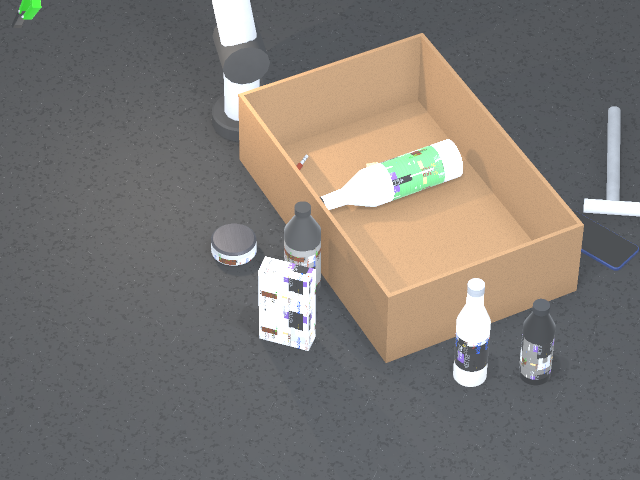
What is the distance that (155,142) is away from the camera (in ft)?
15.84

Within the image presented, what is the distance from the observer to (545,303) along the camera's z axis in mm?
4280

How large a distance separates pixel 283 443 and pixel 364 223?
564 millimetres

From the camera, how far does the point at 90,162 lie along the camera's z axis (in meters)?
4.79

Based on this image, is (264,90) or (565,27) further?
(565,27)

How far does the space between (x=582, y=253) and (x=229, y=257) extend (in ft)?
2.17

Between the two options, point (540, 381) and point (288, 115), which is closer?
point (540, 381)

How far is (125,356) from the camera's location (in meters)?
4.43

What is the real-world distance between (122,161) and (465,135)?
66.8 cm

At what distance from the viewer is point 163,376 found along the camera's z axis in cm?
439.2

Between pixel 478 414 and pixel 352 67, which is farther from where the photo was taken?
pixel 352 67

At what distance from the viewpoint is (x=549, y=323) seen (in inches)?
169.01

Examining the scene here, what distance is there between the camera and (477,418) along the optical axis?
4.33 metres

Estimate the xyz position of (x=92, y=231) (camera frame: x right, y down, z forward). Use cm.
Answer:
(-43.0, -1.6, 465.2)

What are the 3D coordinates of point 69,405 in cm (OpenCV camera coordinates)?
(-44.2, 29.2, 434.2)

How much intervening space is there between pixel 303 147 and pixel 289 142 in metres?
0.03

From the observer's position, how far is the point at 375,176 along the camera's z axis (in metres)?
4.65
